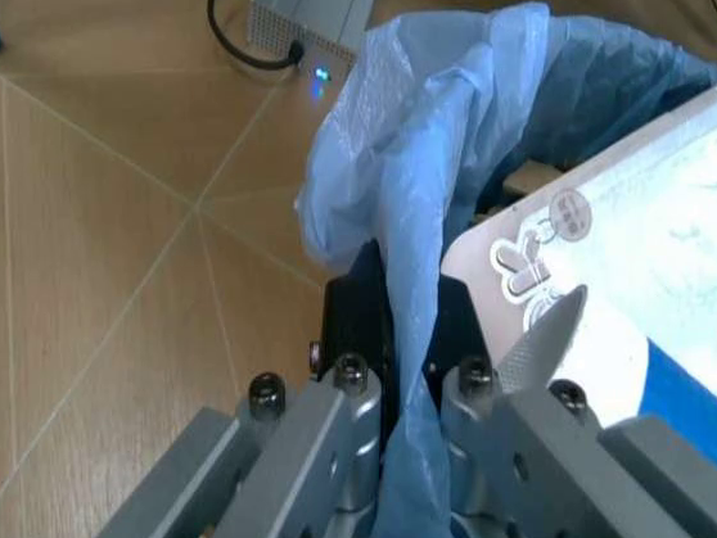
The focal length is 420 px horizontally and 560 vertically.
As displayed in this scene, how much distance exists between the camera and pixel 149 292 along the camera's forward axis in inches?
13.30

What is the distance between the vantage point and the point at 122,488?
0.281 meters

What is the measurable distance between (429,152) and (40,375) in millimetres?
312

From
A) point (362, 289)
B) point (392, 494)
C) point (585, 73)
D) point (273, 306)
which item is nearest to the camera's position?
point (392, 494)

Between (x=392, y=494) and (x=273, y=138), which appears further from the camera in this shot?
(x=273, y=138)

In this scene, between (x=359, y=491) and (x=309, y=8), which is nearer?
(x=359, y=491)

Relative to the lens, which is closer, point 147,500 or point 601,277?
point 147,500

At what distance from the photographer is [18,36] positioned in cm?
40.4

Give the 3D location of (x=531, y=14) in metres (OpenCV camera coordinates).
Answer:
(0.056, -0.062, 0.133)

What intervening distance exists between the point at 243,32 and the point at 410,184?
466mm

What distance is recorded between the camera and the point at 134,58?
437mm

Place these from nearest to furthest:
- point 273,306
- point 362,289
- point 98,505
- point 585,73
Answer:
1. point 362,289
2. point 585,73
3. point 98,505
4. point 273,306

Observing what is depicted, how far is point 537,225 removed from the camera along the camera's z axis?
0.133 metres

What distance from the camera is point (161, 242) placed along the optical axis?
14.11 inches

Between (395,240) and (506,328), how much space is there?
0.044m

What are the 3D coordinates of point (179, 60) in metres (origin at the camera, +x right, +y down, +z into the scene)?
(-0.197, -0.172, 0.453)

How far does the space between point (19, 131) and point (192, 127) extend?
14.4 centimetres

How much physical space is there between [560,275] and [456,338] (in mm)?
48

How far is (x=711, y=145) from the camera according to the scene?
0.138 metres

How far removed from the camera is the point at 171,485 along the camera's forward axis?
0.071m

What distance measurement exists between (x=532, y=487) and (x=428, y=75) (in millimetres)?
109

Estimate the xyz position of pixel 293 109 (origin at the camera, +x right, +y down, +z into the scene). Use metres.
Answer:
(-0.074, -0.137, 0.474)

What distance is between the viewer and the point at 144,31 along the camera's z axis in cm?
45.8
